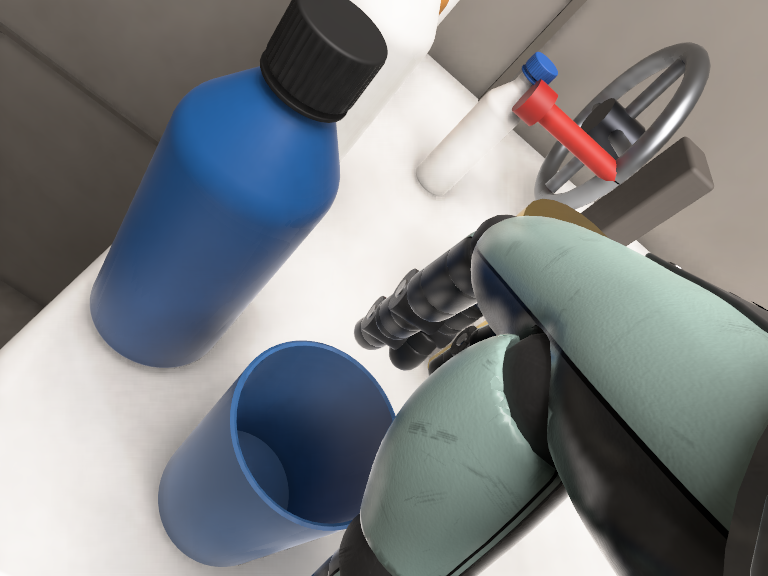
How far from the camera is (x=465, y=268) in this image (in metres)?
0.147

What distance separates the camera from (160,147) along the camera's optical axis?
0.184 metres

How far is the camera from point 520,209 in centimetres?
54.3

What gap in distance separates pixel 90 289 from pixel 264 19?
47.6 cm

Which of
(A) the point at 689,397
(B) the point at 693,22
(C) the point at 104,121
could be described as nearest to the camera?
(A) the point at 689,397

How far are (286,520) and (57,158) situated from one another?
0.866 metres

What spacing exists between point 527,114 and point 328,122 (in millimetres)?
254

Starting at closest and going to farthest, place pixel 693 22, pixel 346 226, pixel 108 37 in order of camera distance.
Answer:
pixel 346 226
pixel 693 22
pixel 108 37

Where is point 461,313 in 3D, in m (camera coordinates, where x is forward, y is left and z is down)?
(0.201, -0.027, 0.009)

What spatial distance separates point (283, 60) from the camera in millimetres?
156

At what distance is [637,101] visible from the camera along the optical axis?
1.465 feet

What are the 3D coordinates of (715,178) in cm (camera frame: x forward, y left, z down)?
(60.6, -35.4, -11.7)

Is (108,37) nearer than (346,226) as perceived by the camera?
No

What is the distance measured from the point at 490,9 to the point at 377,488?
0.565 meters

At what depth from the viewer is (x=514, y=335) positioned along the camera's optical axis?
0.098 meters

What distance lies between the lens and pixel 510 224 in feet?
0.413

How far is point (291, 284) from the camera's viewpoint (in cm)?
32.6

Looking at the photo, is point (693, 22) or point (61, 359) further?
point (693, 22)

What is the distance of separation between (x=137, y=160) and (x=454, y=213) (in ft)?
1.793

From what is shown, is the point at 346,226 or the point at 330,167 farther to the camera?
the point at 346,226

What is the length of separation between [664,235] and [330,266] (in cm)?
47.9

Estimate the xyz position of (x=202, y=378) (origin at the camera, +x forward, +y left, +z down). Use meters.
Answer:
(0.265, 0.085, 0.042)

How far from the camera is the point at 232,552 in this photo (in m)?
0.202
